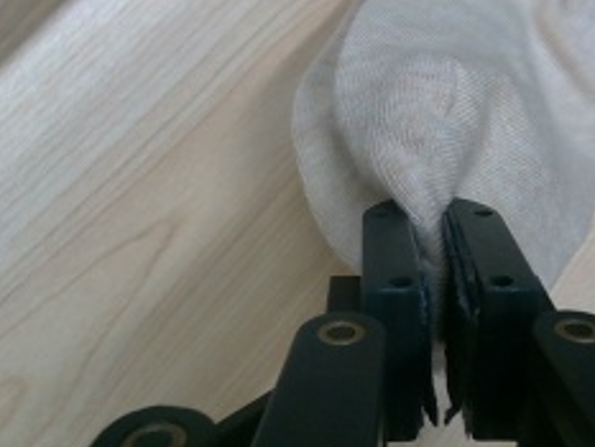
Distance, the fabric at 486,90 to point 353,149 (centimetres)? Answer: 3.6 cm
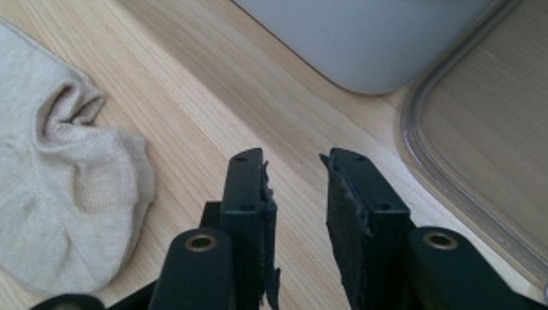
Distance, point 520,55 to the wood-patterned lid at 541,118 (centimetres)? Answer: 3.5 cm
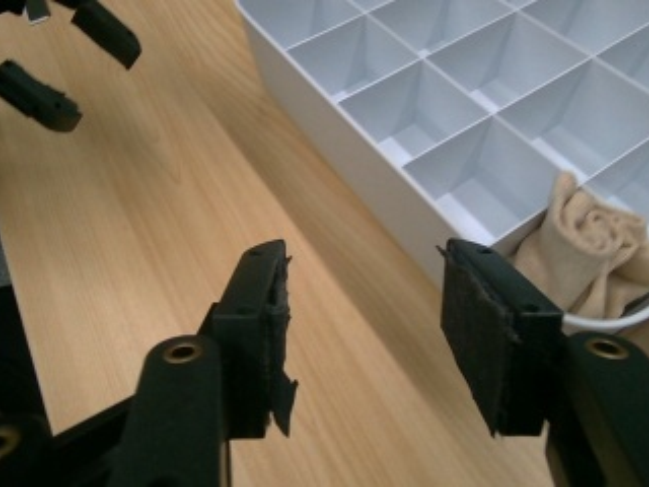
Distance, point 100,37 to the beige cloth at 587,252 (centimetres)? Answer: 29.1 cm
